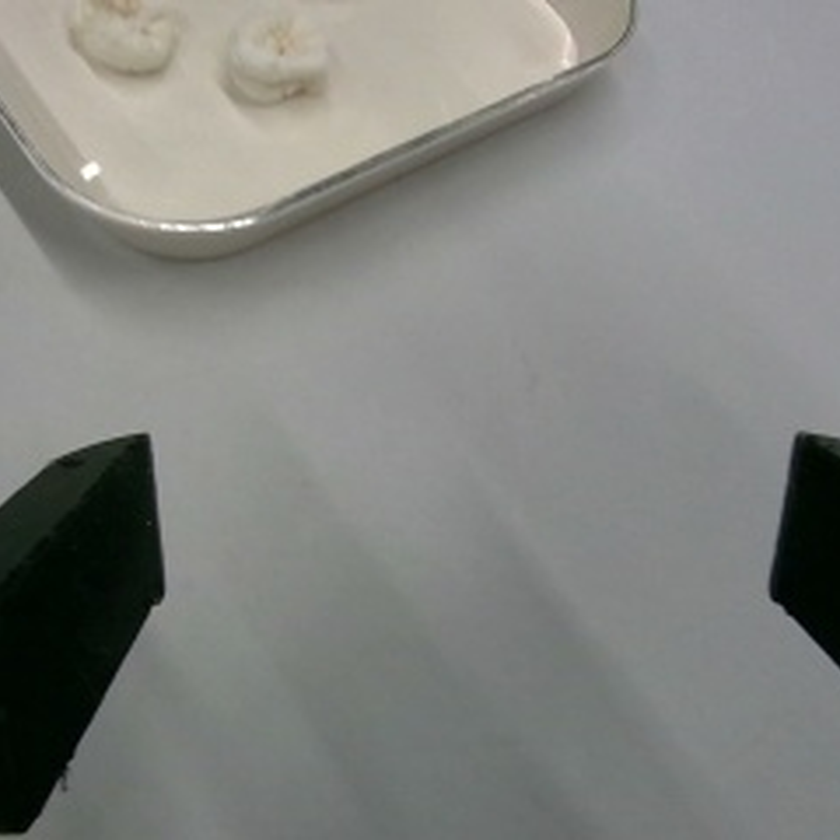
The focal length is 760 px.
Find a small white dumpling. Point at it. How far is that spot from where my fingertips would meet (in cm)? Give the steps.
Where the fingertips would meet: at (457, 463), depth ≈ 11.2 cm
Small white dumpling: at (278, 43), depth ≈ 16.6 cm
Forward = object depth - fingertip depth = 16.6 - 11.2 = 5.4 cm
Right of the fingertips ≈ -3.5 cm
Down from the fingertips ≈ -8.9 cm
Distance = √(forward² + right² + down²) = √(5.4² + (-3.5)² + (-8.9)²) = 11.0 cm
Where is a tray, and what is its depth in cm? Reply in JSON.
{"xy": [190, 166], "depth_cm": 15.9}
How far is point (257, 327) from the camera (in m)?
0.149
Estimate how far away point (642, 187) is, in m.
0.185
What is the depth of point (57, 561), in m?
0.069
